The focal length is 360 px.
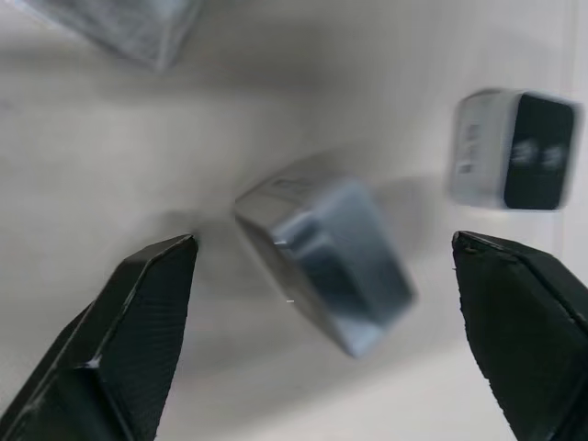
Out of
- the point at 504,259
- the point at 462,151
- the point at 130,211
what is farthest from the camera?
the point at 462,151

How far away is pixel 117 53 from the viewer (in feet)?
0.298

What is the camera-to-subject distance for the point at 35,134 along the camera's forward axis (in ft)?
0.290

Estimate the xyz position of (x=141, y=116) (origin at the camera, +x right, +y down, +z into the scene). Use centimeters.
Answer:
(-4.0, -2.7, 9.8)

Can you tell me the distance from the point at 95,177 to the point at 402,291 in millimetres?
89

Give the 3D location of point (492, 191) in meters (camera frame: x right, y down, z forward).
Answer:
(0.080, -0.010, 0.141)

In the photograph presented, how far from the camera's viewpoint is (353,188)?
91 mm

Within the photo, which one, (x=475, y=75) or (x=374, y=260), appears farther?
(x=475, y=75)

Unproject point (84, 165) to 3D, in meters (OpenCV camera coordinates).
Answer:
(-0.053, -0.014, 0.095)

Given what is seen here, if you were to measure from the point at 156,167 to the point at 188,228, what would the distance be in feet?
0.065

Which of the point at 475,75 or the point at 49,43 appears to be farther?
the point at 475,75

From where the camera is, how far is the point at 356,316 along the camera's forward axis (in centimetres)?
9.5

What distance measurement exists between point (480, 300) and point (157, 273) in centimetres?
7.3

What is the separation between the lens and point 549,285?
6.6 centimetres

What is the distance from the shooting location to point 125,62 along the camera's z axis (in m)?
0.092

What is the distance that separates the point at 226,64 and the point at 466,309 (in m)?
0.093

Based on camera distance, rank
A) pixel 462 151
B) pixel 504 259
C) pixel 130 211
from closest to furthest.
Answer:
pixel 504 259 < pixel 130 211 < pixel 462 151

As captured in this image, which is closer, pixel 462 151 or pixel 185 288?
pixel 185 288

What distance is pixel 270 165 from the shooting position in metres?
0.118

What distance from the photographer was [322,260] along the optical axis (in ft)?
0.291

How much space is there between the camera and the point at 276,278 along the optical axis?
11.6cm

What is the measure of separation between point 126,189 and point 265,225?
0.138 ft

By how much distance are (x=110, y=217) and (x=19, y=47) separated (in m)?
0.044
